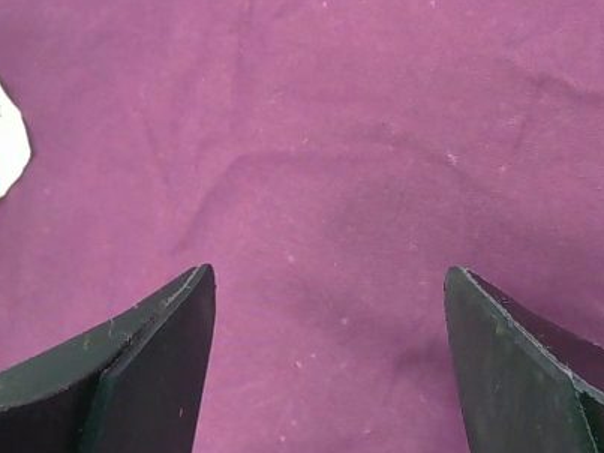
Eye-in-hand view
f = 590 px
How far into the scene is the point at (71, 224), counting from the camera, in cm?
28.4 cm.

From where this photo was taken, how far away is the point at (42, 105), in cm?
29.7 cm.

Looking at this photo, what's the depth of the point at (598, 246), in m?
0.174 m.

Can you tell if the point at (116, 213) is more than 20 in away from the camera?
No.

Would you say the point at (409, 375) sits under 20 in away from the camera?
Yes.

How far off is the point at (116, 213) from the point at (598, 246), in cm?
19.9 cm.

